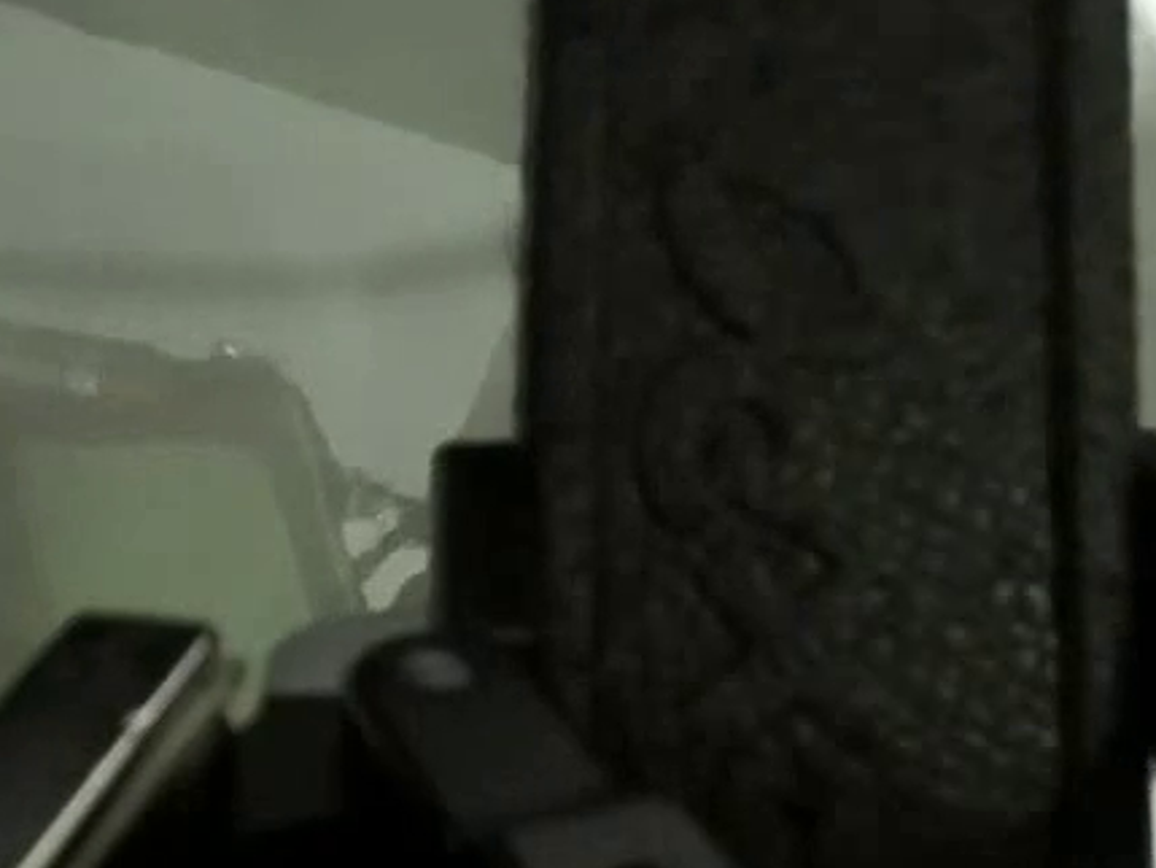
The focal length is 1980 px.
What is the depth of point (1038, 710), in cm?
14.8
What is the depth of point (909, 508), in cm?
15.3
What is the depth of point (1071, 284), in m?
0.158
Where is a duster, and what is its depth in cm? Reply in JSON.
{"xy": [828, 198], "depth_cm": 16.0}
